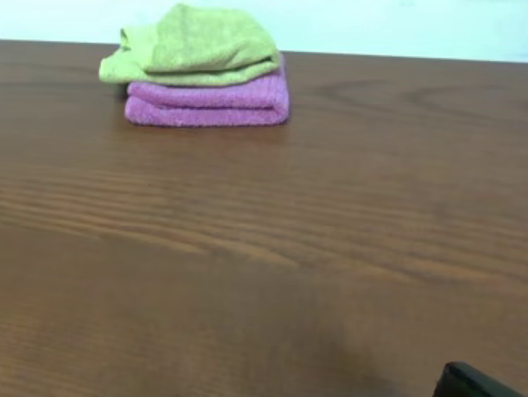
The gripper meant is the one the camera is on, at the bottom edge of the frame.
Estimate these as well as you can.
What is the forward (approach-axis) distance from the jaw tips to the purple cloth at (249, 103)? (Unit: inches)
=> 14.4 in
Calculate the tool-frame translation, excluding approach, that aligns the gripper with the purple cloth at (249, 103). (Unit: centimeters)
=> right 4.4 cm, then down 3.8 cm
